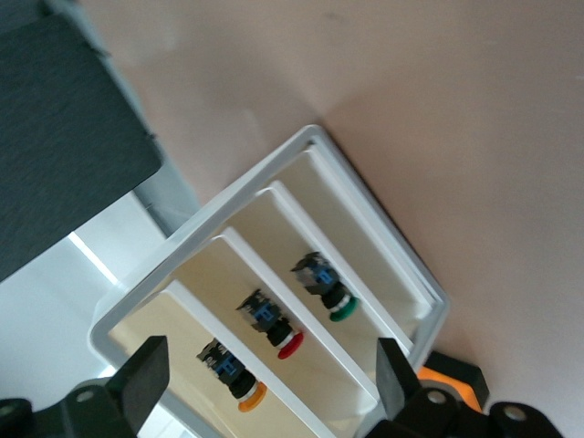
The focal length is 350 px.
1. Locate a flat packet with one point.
This photo doesn't show any flat packet.
